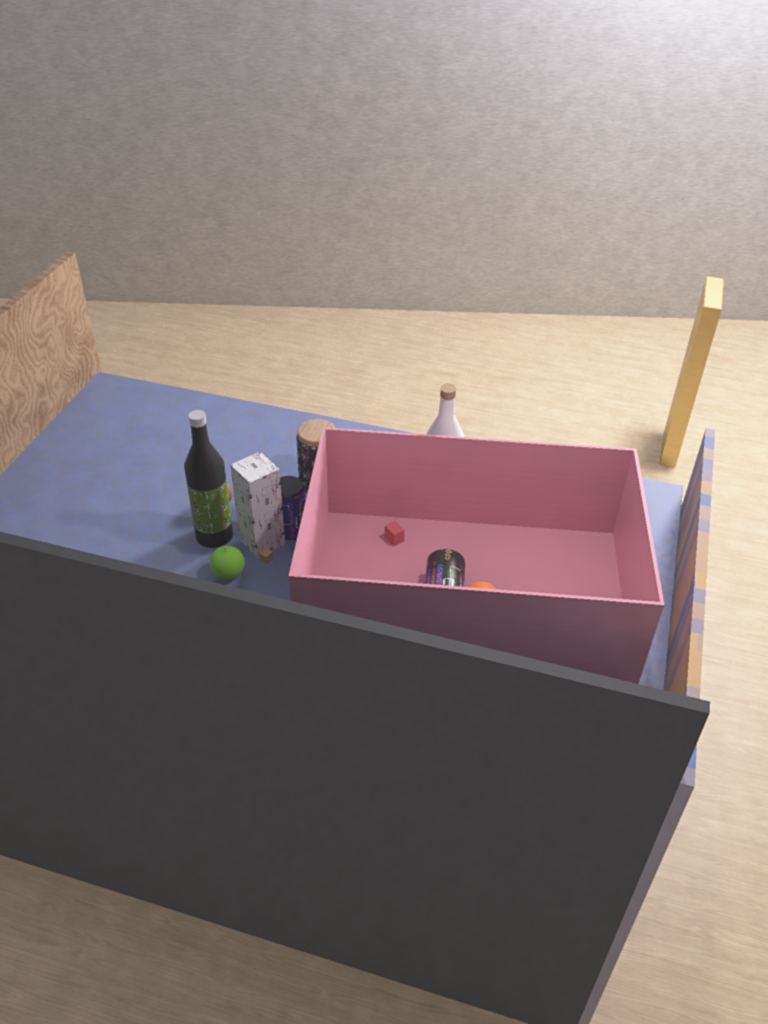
Distance of the surface at column 566, row 177 from the lens? No need to be exact. Don't use digits. Answer: Three hundred eighty centimetres
How much is the distance from the box at column 258, row 503 to the can at column 292, row 505? No need to be exact. Don't use digits. Answer: Eight centimetres
Depth reading at the box at column 258, row 503? No need to be exact. Don't use digits. Answer: One hundred seventy-six centimetres
